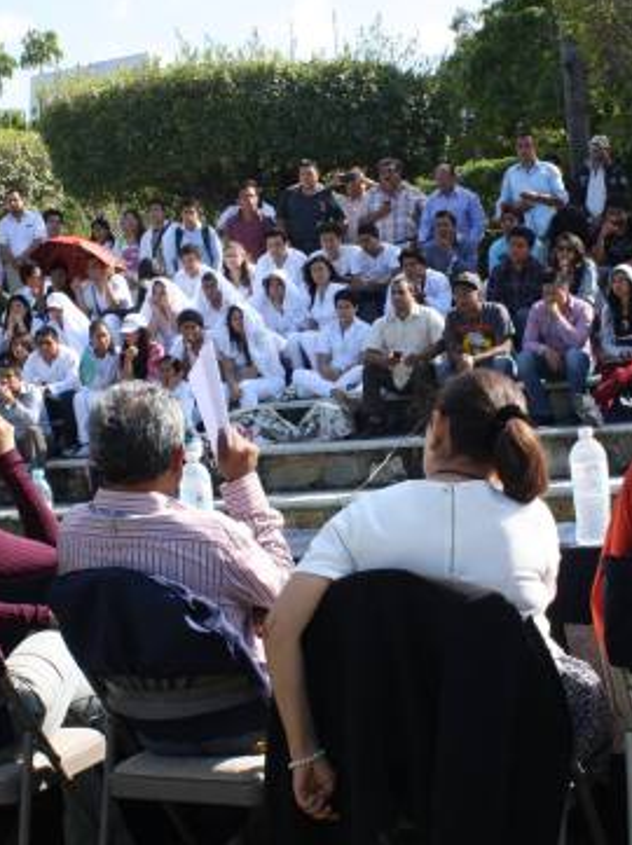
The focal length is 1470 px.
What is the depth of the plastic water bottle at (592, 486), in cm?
396.7
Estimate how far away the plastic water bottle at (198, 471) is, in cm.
495.3
